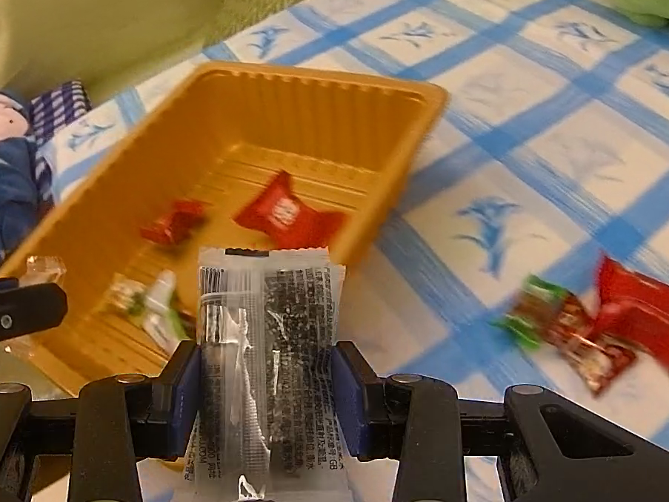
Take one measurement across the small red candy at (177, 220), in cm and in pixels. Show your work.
Actual span: about 4.7 cm
Endpoints: (152, 242), (201, 202)
Span in the image = sqrt((201 - 152)^2 + (242 - 202)^2) = 63 px
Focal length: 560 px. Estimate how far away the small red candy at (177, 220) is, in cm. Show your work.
Depth = focal length * actual span / span in the image = 560 * 4.7 / 63 = 41.8 cm
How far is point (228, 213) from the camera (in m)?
0.408
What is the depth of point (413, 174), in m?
0.379
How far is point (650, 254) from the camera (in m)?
0.273
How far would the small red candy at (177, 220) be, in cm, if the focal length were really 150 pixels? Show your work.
Depth = focal length * actual span / span in the image = 150 * 4.7 / 63 = 11.2 cm
